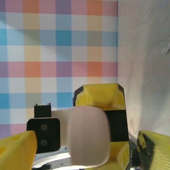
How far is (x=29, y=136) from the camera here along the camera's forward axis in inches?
3.23

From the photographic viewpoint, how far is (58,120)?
0.584ft

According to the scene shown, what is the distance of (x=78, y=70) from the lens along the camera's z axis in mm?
798

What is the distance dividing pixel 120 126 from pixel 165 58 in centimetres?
30.3

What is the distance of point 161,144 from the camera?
68 mm

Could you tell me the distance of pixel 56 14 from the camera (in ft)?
2.52

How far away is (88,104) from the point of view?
11.7 centimetres

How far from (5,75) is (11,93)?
0.11 metres

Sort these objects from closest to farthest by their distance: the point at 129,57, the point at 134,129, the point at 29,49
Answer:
the point at 134,129 → the point at 129,57 → the point at 29,49

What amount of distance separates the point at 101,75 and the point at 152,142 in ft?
2.46

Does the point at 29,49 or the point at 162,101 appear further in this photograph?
the point at 29,49

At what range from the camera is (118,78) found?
0.75m

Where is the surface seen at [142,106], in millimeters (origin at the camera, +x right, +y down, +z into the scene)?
(211, 79, 506)

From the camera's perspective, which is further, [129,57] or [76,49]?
[76,49]

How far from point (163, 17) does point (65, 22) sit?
1.750 ft

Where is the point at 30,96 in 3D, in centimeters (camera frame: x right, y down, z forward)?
(-30.8, 6.3, 77.9)

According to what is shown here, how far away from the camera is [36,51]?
0.77 metres

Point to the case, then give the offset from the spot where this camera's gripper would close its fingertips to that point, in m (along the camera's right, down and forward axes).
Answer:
(87, 136), offset (0.001, -0.006, -0.013)
